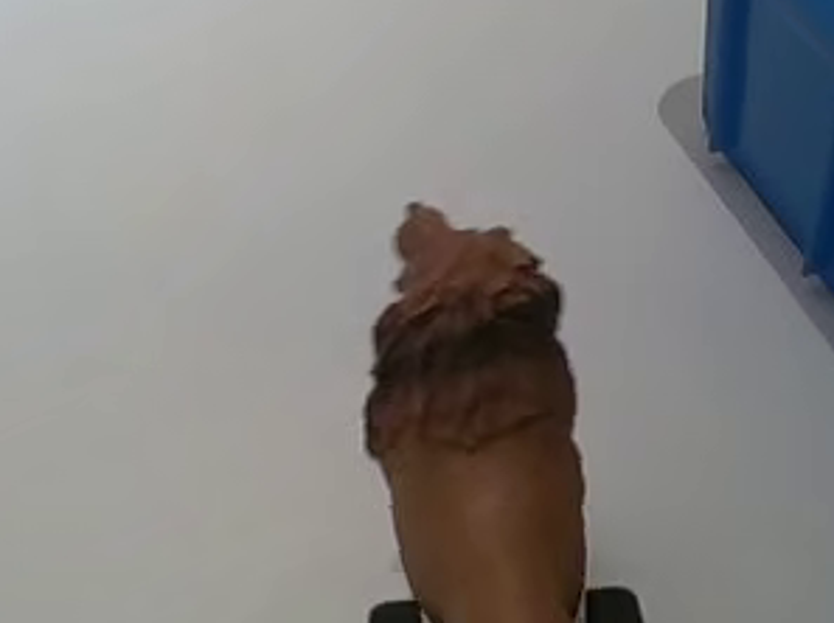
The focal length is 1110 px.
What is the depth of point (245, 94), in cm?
30.8
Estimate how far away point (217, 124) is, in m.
0.299
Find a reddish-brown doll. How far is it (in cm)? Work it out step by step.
Location: (475, 405)
Edges: (401, 541), (582, 525)
Size in pixels = sqrt((582 - 401)**2 + (541 - 525)**2) = 182 px
Actual size ~ 2.7 cm
Distance from the camera = focal length * actual size / size in pixels = 1110 * 2.7 / 182 = 16.5 cm
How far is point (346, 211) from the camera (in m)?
0.274
